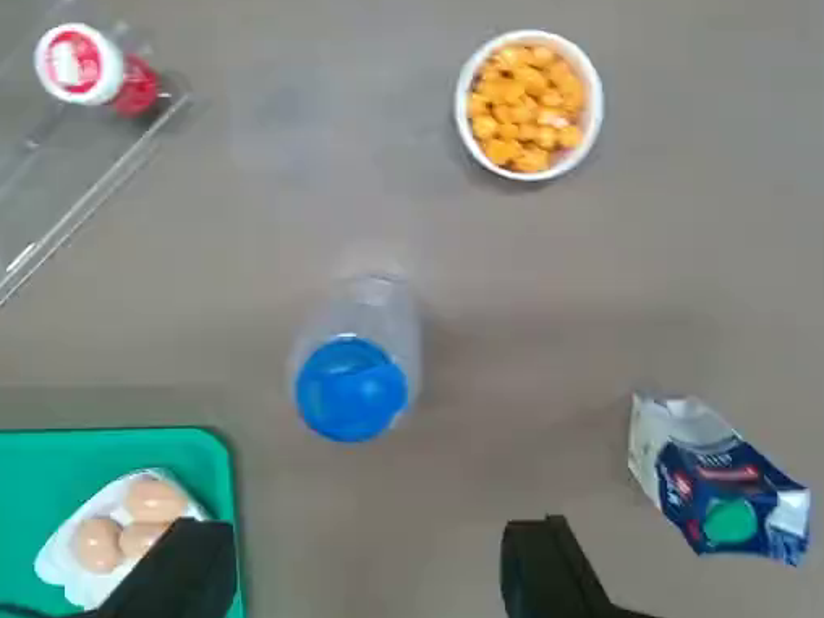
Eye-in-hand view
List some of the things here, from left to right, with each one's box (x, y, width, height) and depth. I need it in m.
- white egg carton: [34, 469, 175, 141]; 0.627 m
- red bottle white cap: [34, 23, 91, 82]; 0.456 m
- brown egg: [70, 516, 51, 58]; 0.617 m
- brown egg: [118, 523, 52, 37]; 0.617 m
- brown egg: [125, 477, 63, 46]; 0.609 m
- clear plastic container: [290, 275, 131, 168]; 0.364 m
- clear bottle blue cap: [295, 337, 113, 106]; 0.363 m

